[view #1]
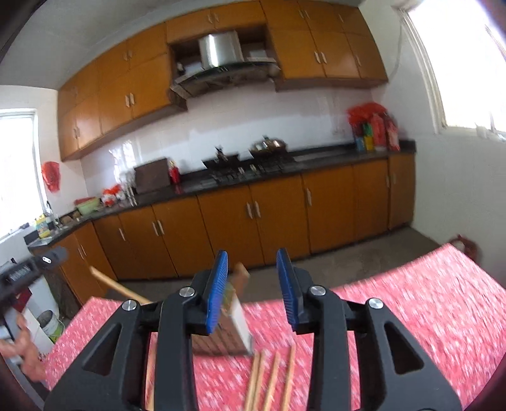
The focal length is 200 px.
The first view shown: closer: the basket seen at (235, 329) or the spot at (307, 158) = basket seen at (235, 329)
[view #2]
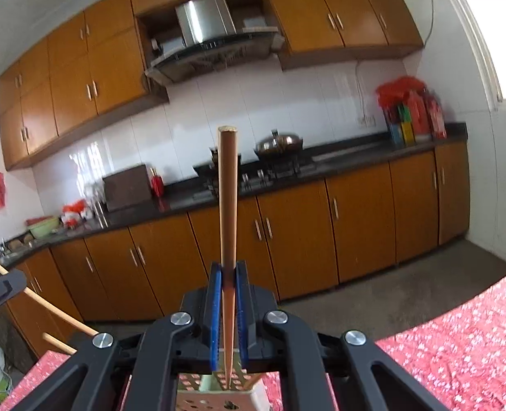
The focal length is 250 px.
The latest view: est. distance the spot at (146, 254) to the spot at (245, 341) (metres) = 1.48
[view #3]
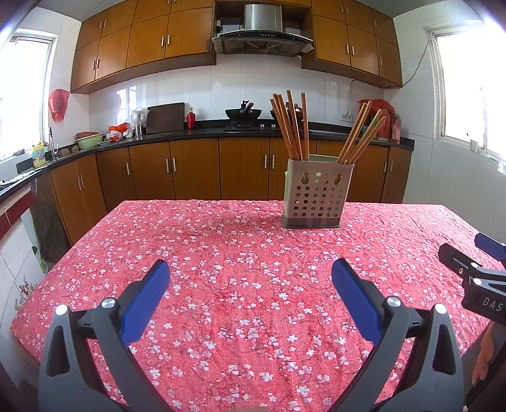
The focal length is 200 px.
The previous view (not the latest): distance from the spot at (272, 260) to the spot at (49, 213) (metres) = 2.22
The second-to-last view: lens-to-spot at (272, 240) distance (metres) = 1.39
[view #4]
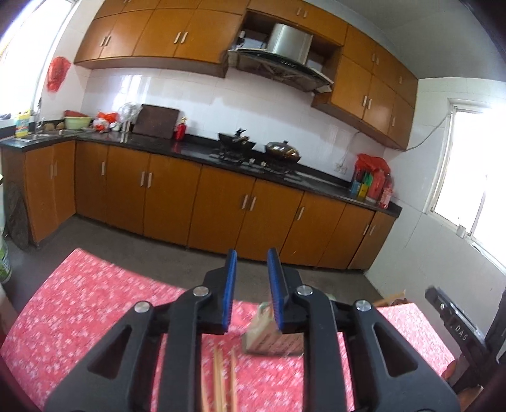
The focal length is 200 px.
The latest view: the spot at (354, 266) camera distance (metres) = 1.82
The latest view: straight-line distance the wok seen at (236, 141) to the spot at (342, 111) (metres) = 1.00
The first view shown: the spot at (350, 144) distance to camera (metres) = 1.82
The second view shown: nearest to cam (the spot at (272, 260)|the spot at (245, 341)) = spot at (245, 341)
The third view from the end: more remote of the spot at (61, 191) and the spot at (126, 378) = spot at (61, 191)
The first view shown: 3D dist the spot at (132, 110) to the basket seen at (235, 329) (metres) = 1.83
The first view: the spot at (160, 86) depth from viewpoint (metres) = 1.30
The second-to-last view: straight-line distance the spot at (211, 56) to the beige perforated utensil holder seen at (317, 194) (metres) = 1.70
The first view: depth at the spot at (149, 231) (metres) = 1.43
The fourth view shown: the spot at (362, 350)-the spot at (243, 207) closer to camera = spot at (362, 350)
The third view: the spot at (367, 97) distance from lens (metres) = 1.81
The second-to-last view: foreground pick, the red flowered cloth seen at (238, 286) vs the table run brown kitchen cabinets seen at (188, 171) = red flowered cloth
